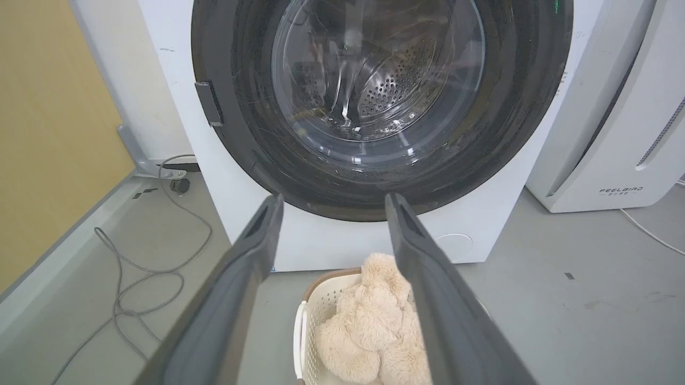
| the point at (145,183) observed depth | 103.8 centimetres |
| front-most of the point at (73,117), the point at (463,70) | The point at (463,70) |
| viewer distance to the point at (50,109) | 67.3 centimetres |
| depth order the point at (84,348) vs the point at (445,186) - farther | The point at (84,348) |
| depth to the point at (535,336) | 52.7 centimetres |
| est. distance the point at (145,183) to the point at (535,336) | 133.9 centimetres |
